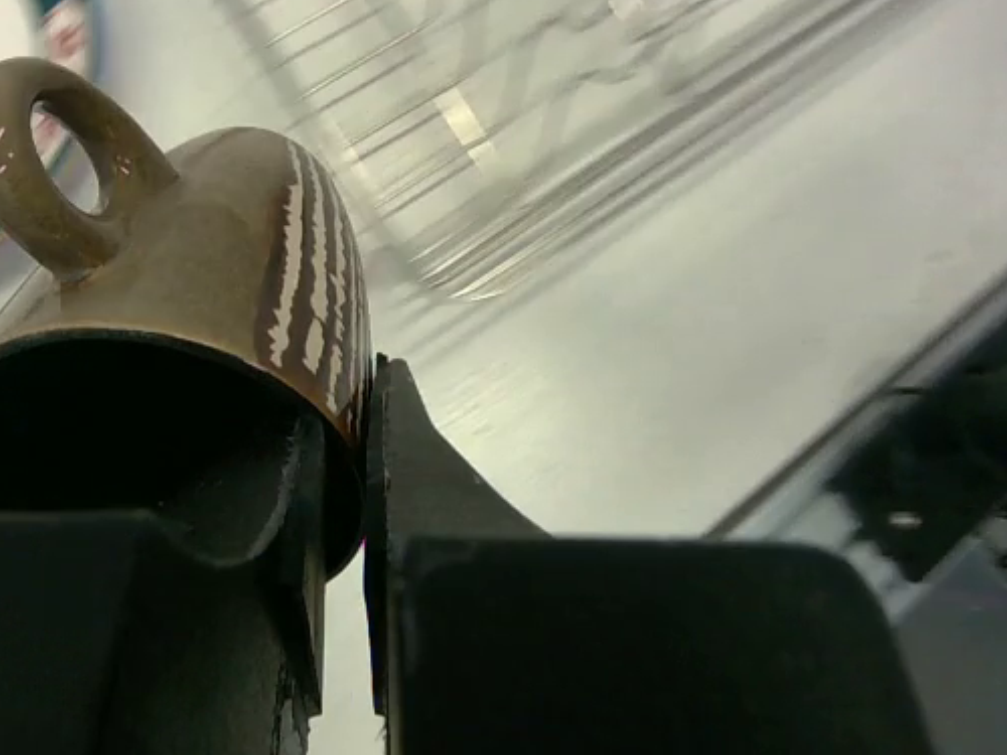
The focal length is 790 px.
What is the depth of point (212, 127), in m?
0.37
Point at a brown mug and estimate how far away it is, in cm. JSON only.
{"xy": [192, 313], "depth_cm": 10.3}
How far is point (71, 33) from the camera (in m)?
0.32
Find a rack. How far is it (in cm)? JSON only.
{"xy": [510, 3], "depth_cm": 40.6}
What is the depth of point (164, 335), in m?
0.10
